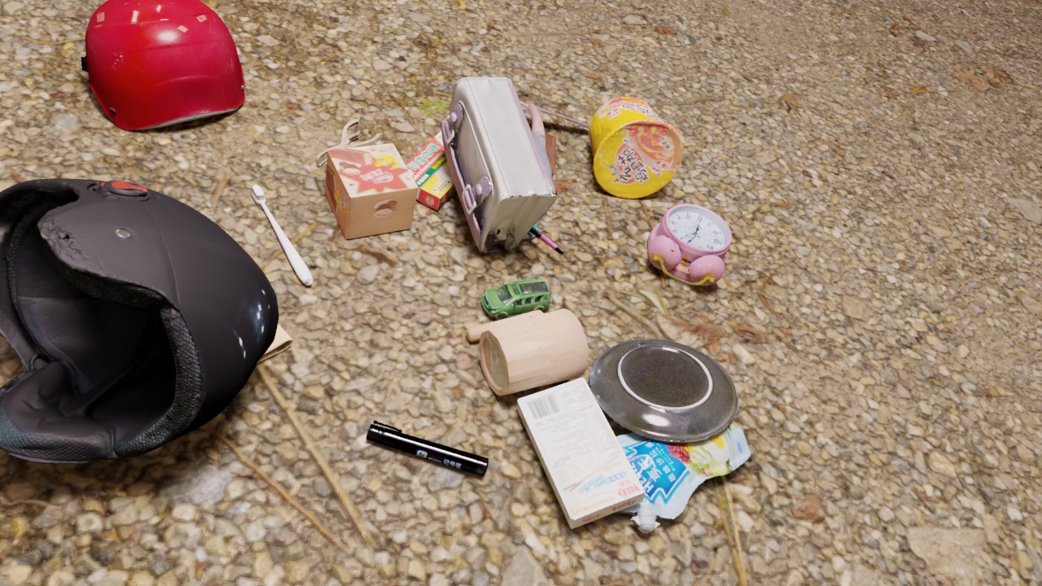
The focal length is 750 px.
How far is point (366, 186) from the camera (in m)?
0.952
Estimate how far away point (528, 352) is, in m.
0.844
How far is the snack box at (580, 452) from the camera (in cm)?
81.5
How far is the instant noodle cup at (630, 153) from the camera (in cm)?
116.8
